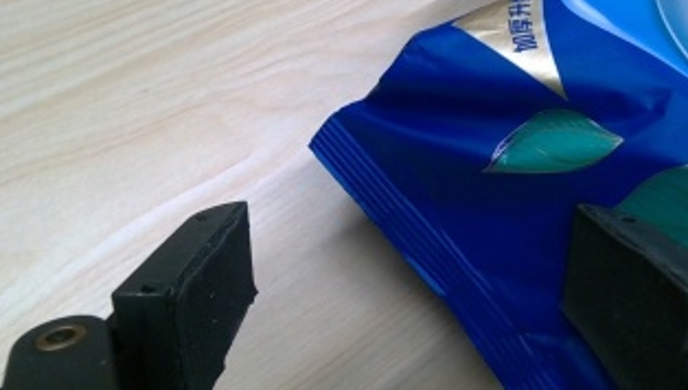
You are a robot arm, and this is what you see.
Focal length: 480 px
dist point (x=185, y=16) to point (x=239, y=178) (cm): 8
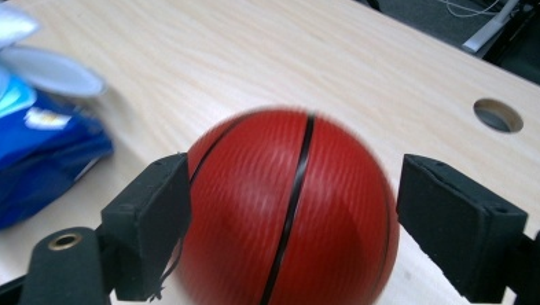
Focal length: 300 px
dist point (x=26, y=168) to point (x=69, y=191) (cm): 6
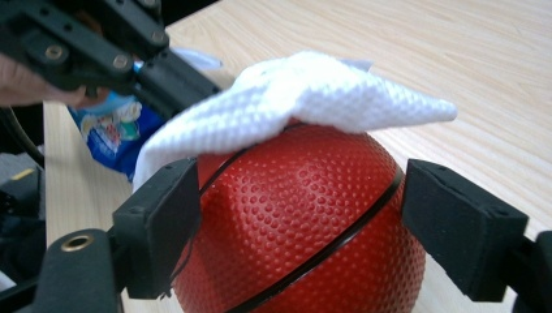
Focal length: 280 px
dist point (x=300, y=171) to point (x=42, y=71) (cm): 11
